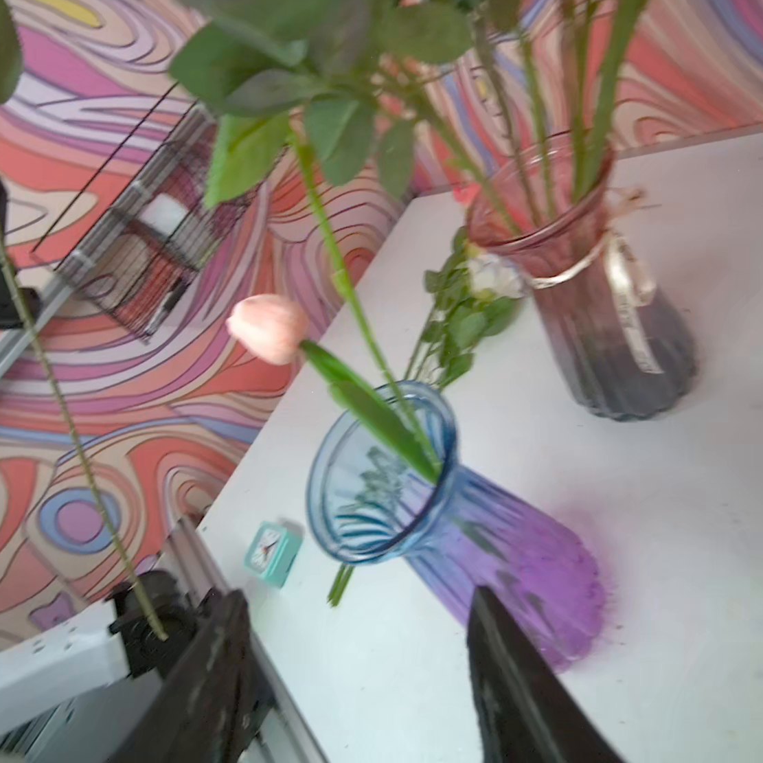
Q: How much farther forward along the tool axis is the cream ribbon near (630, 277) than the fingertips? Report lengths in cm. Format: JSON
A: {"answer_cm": 22.6}
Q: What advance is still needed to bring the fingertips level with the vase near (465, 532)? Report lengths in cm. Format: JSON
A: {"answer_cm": 12.3}
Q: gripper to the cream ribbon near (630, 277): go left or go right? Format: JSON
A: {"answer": "right"}
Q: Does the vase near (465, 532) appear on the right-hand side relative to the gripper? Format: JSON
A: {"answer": true}
